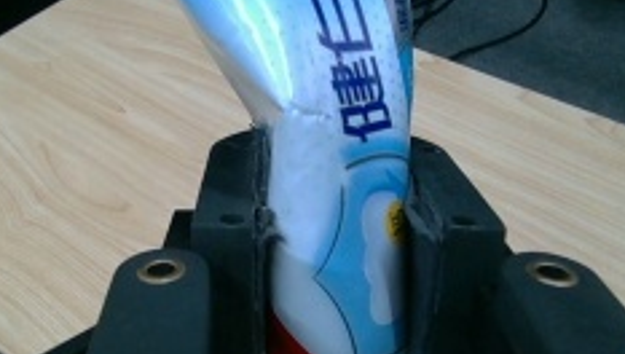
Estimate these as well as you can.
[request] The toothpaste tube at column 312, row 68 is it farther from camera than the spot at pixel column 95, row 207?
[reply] no
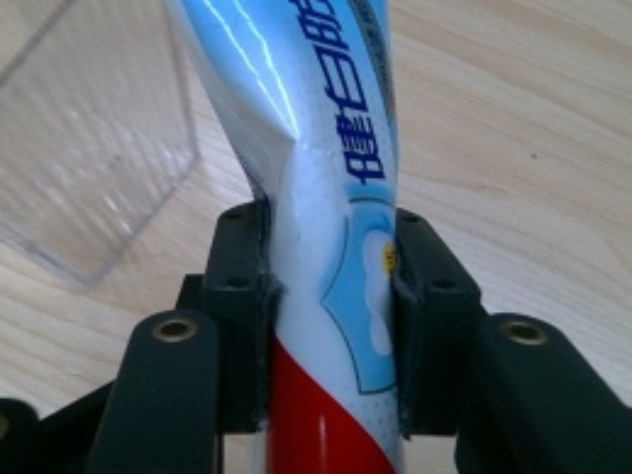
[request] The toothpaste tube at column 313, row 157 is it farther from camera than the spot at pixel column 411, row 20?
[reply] no
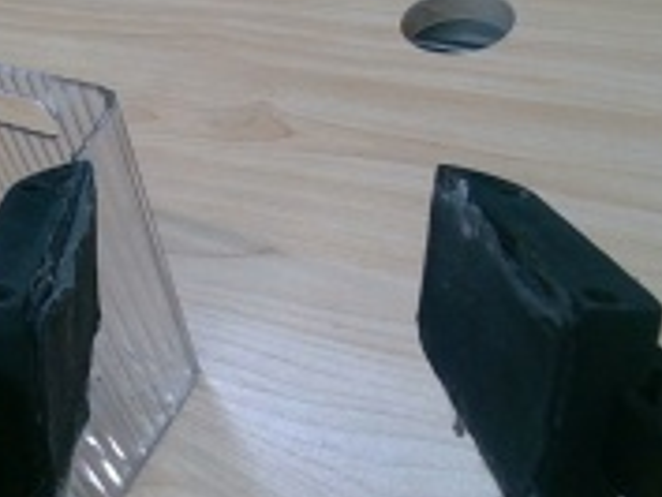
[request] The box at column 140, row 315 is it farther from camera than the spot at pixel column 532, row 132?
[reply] no
